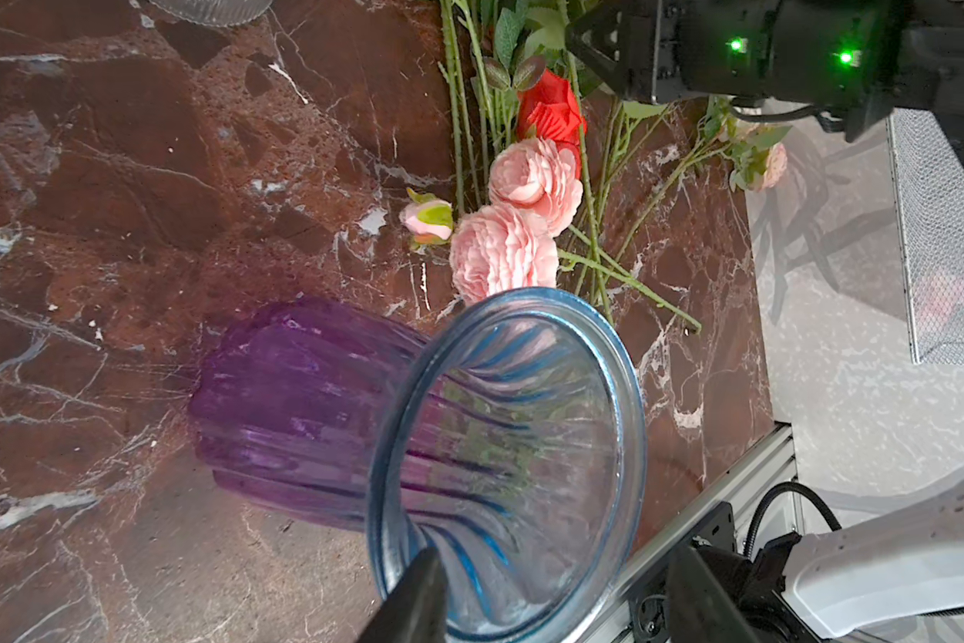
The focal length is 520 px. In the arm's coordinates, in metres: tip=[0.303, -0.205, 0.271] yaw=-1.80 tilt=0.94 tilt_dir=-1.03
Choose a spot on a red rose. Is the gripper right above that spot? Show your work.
Red rose: pixel (551, 119)
Spot straight below the gripper: (207, 432)
Offset right in the image ~ 0.192 m
Offset up in the image ~ 0.202 m
Image right, in the arm's axes = (cos(yaw), sin(yaw)) = (cos(-1.80), sin(-1.80)) = (-0.227, -0.974)
Image up, in the arm's axes = (-sin(yaw), cos(yaw)) = (0.974, -0.227)
Move = offset right * image right + offset up * image up = 0.192 * (-0.227, -0.974) + 0.202 * (0.974, -0.227) = (0.153, -0.233) m
Target = tip + move = (0.303, -0.205) + (0.153, -0.233) = (0.456, -0.438) m
Distance to move = sqrt(0.153**2 + (-0.233)**2) = 0.279 m
Lined up (within 0.02 m)? 0.279 >= 0.02, so no
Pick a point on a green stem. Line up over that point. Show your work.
Green stem: pixel (623, 276)
Spot straight below the gripper: (207, 432)
Offset right in the image ~ 0.352 m
Offset up in the image ~ 0.111 m
Image right, in the arm's axes = (cos(yaw), sin(yaw)) = (cos(-1.80), sin(-1.80)) = (-0.227, -0.974)
Image up, in the arm's axes = (-sin(yaw), cos(yaw)) = (0.974, -0.227)
Move = offset right * image right + offset up * image up = 0.352 * (-0.227, -0.974) + 0.111 * (0.974, -0.227) = (0.028, -0.368) m
Target = tip + move = (0.303, -0.205) + (0.028, -0.368) = (0.331, -0.573) m
Distance to move = sqrt(0.028**2 + (-0.368)**2) = 0.369 m
Lined up to begin with (within 0.02 m)? 0.369 >= 0.02, so no
